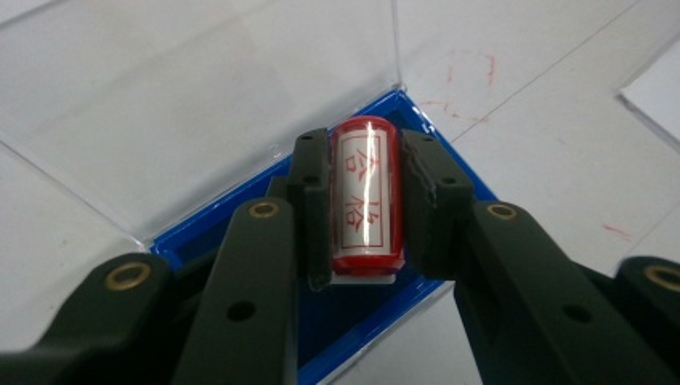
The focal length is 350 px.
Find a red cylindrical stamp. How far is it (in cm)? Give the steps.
Position in the image: (364, 196)
Edge pixels: (367, 116), (367, 278)
Size in the image = 278 - 116 = 162 px
True size ≈ 4.7 cm
Depth = focal length · true size / size in the image = 350 · 4.7 / 162 = 10.2 cm
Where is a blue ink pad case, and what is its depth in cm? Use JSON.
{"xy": [353, 313], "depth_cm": 13.8}
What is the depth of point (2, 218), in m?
0.160
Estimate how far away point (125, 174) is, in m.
0.168
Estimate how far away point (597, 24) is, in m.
0.201
